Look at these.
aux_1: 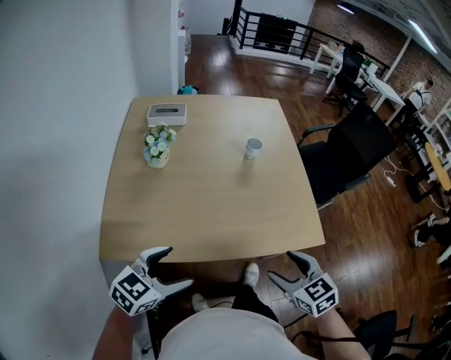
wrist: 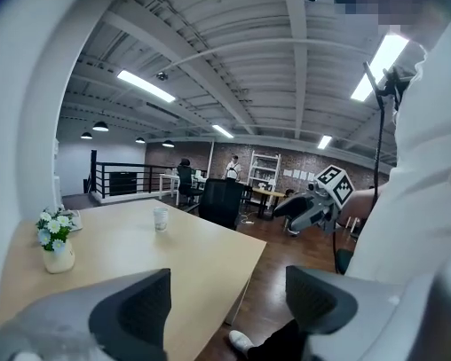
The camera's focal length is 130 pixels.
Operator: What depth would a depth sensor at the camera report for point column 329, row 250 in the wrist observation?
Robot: roughly 1.87 m
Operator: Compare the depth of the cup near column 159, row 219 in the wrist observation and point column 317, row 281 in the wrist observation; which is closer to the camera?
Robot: point column 317, row 281 in the wrist observation
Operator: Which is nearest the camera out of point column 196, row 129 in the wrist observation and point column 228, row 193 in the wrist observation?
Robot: point column 228, row 193 in the wrist observation
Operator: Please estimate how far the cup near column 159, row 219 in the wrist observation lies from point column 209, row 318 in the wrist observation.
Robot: roughly 0.46 m
